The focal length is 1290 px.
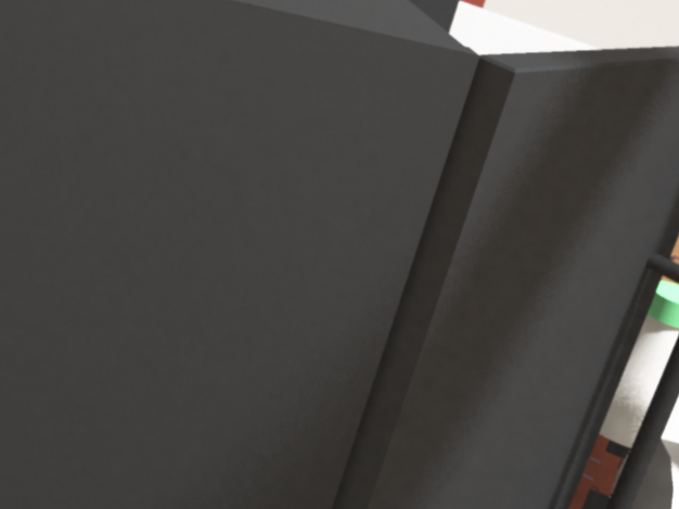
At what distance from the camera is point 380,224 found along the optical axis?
1.305 ft

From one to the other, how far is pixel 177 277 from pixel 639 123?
0.20 meters

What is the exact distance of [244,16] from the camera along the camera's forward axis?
35.8cm

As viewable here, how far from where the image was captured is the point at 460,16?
2442 millimetres

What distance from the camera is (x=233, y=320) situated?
398mm

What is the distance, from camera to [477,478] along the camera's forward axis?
51.6 cm

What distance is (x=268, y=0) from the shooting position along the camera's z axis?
37.1 centimetres

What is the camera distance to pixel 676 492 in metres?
0.59

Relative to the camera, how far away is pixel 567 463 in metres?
0.61

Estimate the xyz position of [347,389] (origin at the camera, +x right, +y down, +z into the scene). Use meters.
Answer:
(0.003, 0.044, 0.421)

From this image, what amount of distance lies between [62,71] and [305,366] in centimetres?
12.3

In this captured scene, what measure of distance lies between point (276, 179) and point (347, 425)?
93mm

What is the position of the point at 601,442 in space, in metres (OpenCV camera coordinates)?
(0.139, 0.100, 0.685)

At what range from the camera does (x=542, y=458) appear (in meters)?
0.58

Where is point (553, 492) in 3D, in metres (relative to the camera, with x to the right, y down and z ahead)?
(0.102, 0.113, 0.616)

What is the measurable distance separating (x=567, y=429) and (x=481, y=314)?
16.7cm
